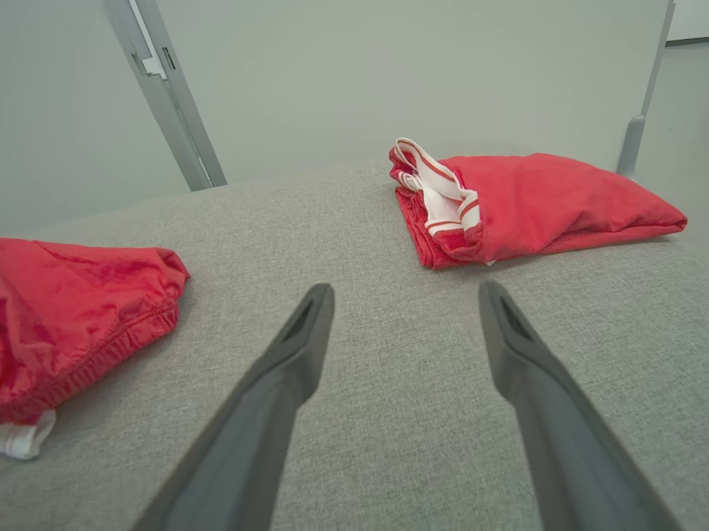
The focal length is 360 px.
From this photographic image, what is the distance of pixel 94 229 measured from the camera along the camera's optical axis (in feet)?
1.30

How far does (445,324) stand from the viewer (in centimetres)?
22.0

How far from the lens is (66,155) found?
703mm

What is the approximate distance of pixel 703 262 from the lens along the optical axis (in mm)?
235

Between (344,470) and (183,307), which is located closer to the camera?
(344,470)

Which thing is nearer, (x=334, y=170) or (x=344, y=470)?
(x=344, y=470)

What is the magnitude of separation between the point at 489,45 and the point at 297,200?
0.57 m

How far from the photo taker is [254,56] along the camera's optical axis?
0.66 metres

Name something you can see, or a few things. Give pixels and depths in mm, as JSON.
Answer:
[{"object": "garment", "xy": [32, 318], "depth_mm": 207}]

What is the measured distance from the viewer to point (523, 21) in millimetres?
660

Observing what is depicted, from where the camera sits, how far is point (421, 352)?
8.18 inches

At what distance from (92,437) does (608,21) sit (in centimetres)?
99.5

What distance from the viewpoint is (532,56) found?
0.70m

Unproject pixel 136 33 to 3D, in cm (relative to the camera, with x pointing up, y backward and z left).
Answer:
(38.0, -61.3, 35.5)

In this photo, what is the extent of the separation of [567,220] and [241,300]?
0.24m

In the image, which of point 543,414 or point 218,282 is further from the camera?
point 218,282

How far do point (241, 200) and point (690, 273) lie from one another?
0.41 meters

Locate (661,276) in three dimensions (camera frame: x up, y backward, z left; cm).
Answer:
(-0.8, -22.8, -21.2)
